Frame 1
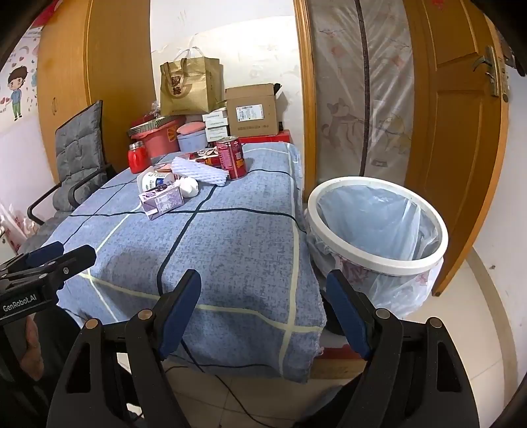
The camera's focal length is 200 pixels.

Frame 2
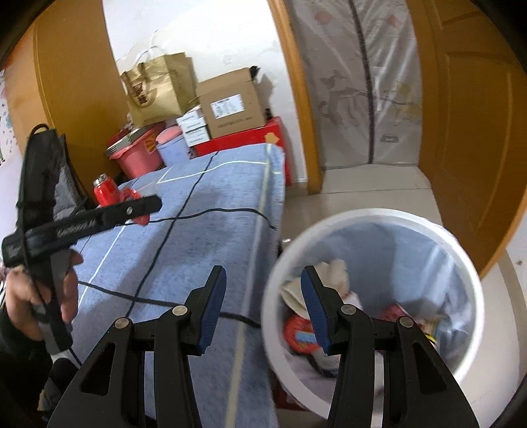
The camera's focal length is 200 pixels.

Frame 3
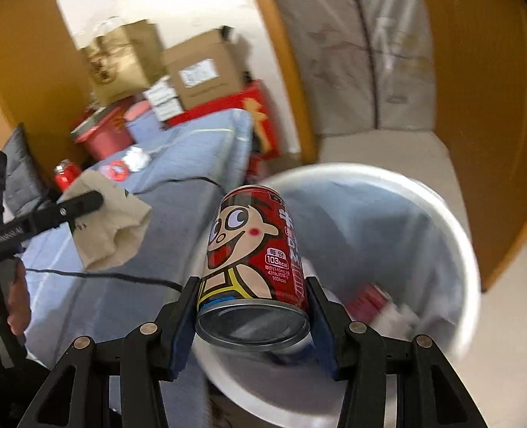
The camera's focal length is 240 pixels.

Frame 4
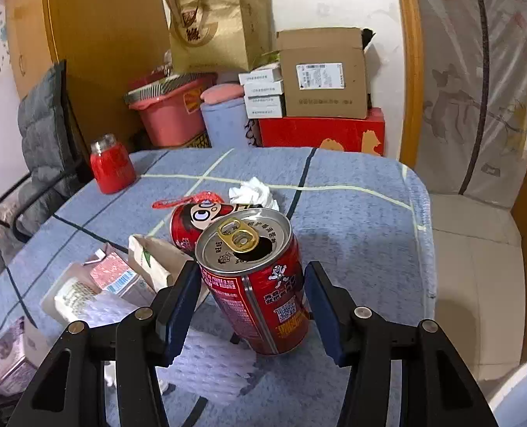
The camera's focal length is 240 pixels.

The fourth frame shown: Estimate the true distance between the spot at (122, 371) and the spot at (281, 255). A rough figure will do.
around 0.08 m
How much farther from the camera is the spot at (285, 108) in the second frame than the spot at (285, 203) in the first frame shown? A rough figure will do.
0.54 m
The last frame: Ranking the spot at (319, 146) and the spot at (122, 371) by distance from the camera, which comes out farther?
the spot at (319, 146)
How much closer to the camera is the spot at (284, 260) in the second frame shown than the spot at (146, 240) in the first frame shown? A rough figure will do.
0.05 m
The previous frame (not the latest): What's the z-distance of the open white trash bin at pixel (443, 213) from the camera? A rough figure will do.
around 0.17 m
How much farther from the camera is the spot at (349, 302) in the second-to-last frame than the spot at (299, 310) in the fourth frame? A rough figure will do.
0.12 m
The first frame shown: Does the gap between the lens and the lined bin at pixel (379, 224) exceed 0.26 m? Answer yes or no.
yes
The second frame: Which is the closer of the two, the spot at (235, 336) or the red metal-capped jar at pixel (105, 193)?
the spot at (235, 336)
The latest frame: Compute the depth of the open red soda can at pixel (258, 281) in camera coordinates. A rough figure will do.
around 0.10 m
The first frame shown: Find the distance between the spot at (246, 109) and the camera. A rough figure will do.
around 0.89 m
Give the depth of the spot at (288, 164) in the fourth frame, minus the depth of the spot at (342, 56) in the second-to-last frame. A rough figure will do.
-0.60 m
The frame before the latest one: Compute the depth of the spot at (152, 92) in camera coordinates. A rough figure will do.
around 0.78 m
